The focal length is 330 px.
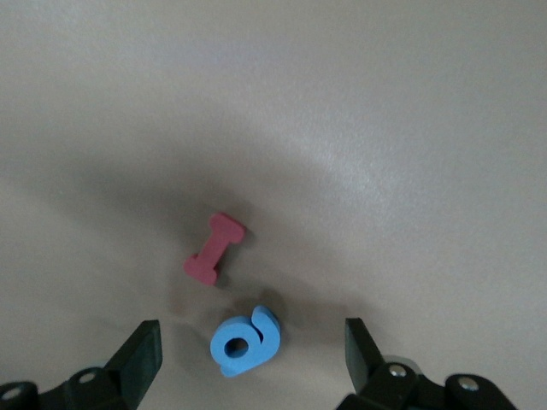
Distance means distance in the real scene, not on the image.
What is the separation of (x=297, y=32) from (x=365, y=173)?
71 mm

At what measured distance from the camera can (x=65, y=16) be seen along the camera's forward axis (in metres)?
0.145

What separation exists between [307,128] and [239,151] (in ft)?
0.107

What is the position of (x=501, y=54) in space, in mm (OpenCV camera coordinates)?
(103, -69, 149)

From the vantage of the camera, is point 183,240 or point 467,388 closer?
point 467,388

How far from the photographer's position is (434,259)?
0.517 feet

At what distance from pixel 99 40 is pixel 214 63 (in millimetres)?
52

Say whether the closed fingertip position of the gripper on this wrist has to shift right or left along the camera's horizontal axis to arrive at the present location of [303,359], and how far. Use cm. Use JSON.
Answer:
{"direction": "right", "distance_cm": 2.5}

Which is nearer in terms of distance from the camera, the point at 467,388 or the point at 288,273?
the point at 467,388

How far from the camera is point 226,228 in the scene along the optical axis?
148 millimetres

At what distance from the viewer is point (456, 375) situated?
4.03 inches

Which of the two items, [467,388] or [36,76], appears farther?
[36,76]

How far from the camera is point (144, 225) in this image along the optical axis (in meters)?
0.155

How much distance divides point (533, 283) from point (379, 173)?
0.307 ft

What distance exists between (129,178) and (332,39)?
0.368ft

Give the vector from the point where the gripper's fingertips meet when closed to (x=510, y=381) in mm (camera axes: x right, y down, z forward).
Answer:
(128, 28, 0)

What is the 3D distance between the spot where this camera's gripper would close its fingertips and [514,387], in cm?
13.4

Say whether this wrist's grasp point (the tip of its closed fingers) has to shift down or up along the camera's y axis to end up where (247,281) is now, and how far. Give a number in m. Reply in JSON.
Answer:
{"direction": "up", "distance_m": 0.024}

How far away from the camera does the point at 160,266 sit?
0.157m

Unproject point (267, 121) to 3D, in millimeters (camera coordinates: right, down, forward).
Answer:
(-3, -39, 151)

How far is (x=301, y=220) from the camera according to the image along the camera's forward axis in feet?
0.509

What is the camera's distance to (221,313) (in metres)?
0.160

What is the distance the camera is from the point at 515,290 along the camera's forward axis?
0.523 ft

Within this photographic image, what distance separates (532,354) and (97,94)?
9.54 inches

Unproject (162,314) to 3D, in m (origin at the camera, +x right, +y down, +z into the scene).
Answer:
(-0.054, 0.052, 0.159)
